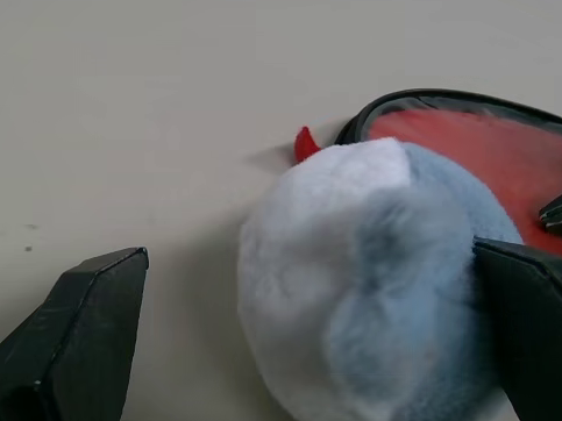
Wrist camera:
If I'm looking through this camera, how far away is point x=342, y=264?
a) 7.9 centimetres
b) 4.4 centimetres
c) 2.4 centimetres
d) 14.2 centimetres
a
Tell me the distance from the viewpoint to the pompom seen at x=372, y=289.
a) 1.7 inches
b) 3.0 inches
b
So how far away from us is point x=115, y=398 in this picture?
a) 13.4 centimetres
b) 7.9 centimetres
b
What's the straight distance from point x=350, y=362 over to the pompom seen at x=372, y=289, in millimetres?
12 millimetres
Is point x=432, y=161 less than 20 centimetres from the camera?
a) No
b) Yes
b
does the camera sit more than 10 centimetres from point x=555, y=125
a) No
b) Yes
b
